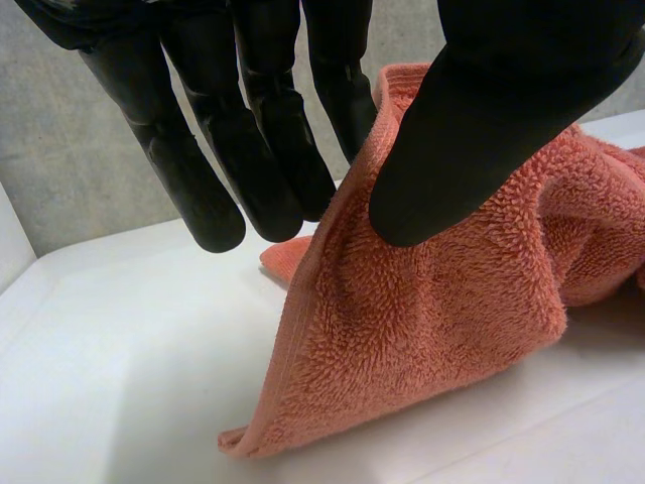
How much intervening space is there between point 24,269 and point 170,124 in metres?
0.528

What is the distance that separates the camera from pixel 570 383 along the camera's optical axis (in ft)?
0.600

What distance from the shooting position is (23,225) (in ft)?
1.837

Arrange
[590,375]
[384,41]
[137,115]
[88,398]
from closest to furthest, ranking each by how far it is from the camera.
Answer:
1. [137,115]
2. [590,375]
3. [88,398]
4. [384,41]

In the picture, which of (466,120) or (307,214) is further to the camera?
(307,214)

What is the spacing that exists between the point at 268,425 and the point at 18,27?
2.002 ft

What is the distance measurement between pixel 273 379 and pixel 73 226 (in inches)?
22.67

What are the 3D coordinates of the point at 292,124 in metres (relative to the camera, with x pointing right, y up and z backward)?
(-0.011, 0.042, -0.136)

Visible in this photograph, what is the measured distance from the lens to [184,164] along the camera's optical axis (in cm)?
11.6

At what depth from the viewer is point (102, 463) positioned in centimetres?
18.6

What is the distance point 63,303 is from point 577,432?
1.392 ft

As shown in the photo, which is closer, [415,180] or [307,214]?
[415,180]

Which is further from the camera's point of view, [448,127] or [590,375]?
[590,375]

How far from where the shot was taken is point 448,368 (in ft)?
0.537

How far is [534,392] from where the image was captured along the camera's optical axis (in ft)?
0.595

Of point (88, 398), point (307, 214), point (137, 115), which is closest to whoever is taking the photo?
point (137, 115)

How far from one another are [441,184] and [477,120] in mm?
16

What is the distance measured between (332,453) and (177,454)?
7.4 cm

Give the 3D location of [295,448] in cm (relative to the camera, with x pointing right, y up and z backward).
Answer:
(-1.2, -9.0, -17.4)

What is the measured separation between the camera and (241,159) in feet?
0.403

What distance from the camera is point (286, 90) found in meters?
0.137

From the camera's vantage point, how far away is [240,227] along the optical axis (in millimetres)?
122

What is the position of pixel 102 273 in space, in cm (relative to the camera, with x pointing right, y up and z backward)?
(-25.0, -3.2, -44.4)
